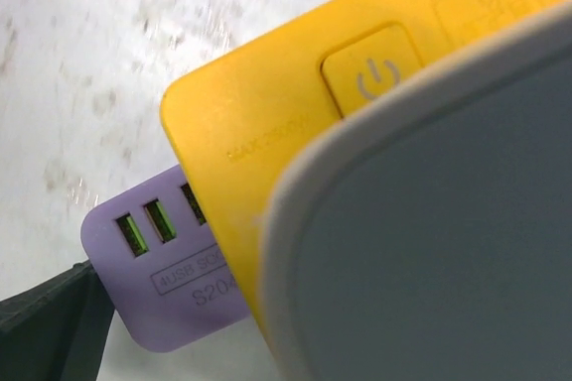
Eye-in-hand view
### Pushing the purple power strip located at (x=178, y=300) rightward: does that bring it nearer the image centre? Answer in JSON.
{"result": "yes"}

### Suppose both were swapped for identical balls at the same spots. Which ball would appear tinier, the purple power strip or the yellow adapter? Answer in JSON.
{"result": "the purple power strip"}

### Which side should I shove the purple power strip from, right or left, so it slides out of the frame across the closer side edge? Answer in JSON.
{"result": "right"}

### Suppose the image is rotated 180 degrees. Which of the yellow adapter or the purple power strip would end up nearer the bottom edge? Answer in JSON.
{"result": "the yellow adapter"}

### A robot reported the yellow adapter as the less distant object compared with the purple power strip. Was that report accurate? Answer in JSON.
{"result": "yes"}

